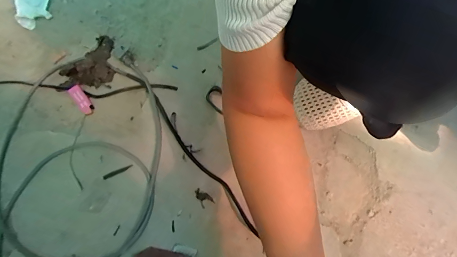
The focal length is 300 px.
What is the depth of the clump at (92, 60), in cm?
58.9
